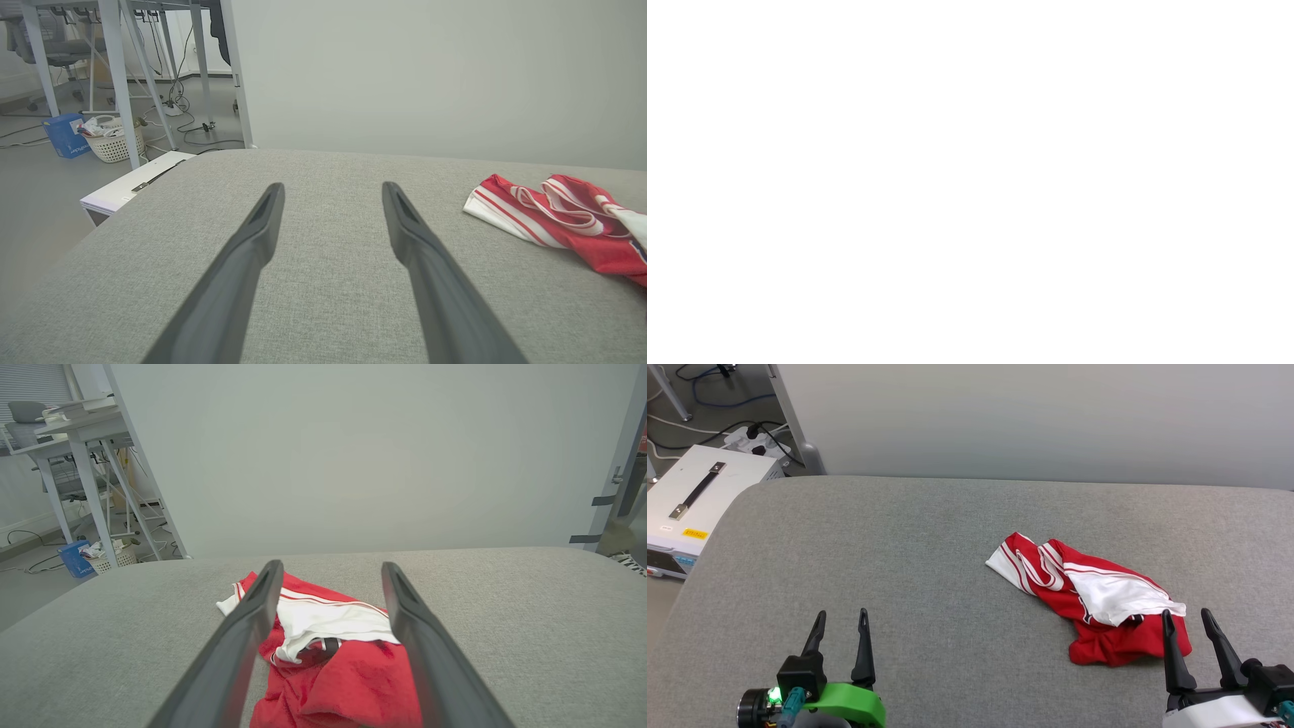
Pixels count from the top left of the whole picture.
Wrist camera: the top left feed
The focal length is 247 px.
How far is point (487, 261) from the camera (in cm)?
24.7
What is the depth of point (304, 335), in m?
0.20
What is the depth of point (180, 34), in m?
2.40
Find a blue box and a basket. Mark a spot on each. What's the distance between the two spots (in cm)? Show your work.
Blue box: pixel (64, 135), depth ≈ 116.1 cm
Basket: pixel (110, 146), depth ≈ 113.3 cm
Gap across the image ≈ 27.7 cm
Depth gap = 116.1 - 113.3 = 2.8 cm
Total distance = √(gap across the image² + depth gap²) = √(27.7² + 2.8²) = 27.8 cm
